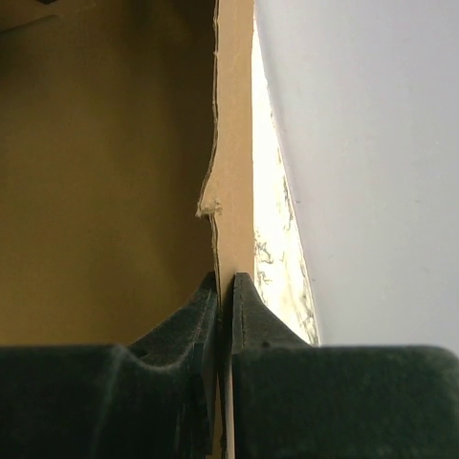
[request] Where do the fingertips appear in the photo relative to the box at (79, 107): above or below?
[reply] below
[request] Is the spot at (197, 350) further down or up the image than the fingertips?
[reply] down
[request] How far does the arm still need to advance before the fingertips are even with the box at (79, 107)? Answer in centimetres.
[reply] 11.2
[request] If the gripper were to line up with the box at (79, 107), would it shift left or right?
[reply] left
